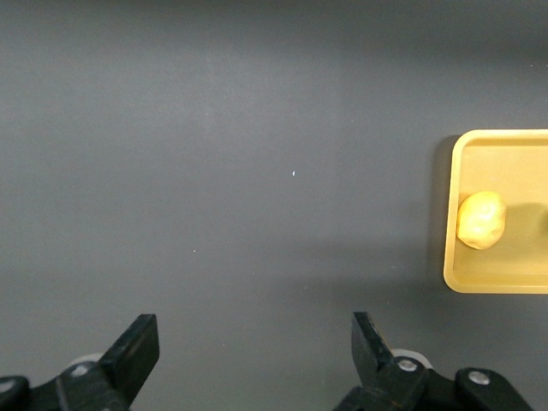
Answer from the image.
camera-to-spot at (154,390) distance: 25 inches
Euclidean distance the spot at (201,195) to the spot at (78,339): 14 inches
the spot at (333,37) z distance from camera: 21 inches
